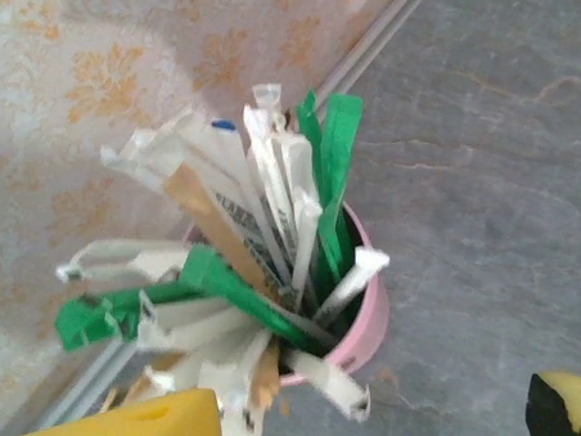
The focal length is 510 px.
How far must I translate sideways so my jaws align with the pink cup in mm? No need to be exact.
left by 8 mm
Is the pink cup still farther away than 56 mm along the line the tool tip is pointing?
[A] Yes
[B] No
[A] Yes
